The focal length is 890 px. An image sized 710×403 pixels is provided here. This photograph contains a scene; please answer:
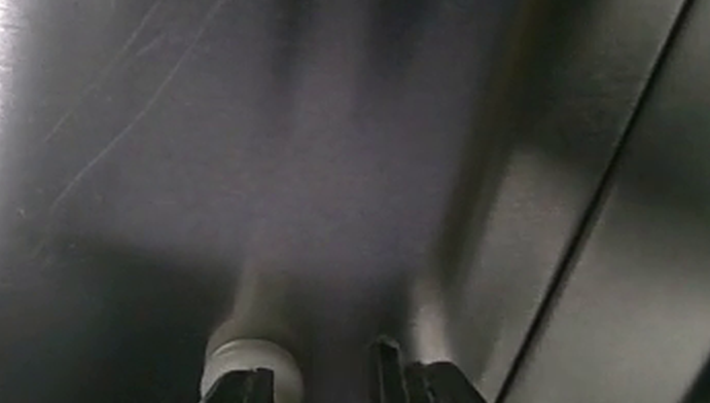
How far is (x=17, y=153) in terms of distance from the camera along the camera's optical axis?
0.394 ft

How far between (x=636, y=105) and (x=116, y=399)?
93 millimetres

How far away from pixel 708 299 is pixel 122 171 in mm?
76

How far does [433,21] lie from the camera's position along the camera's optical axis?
112 millimetres

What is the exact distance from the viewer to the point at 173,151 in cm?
12.1

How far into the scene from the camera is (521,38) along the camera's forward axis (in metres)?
0.114

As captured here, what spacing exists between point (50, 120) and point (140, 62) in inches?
0.61

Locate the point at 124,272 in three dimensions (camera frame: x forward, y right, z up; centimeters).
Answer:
(13.2, -3.4, -1.0)

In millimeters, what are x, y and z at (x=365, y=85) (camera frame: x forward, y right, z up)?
(117, 1, 16)

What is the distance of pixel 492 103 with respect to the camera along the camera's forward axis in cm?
11.9

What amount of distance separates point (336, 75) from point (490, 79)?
0.021 meters

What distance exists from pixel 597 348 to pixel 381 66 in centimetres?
4.8

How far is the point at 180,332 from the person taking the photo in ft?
0.456

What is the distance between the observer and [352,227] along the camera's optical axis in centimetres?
13.0

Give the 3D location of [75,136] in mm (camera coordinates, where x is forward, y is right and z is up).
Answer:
(119, -38, 9)

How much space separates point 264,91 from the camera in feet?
0.383

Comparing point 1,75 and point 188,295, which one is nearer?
point 1,75

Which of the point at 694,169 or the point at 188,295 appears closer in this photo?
the point at 694,169

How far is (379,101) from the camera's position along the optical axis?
0.388ft
